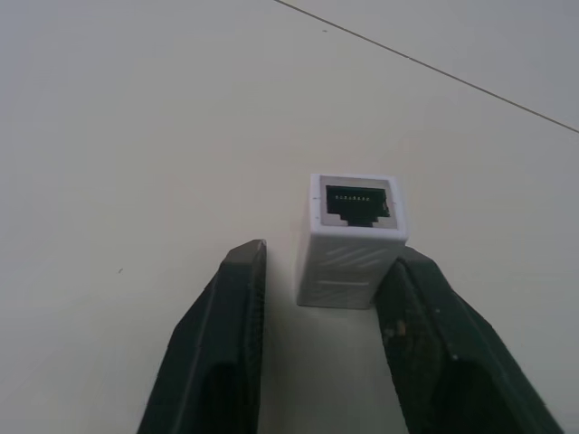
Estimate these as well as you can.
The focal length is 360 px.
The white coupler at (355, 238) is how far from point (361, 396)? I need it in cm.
3.9 cm
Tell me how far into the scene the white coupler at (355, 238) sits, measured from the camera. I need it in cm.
7.2 cm
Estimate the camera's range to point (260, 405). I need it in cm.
7.9 cm
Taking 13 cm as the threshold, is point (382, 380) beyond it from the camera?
No
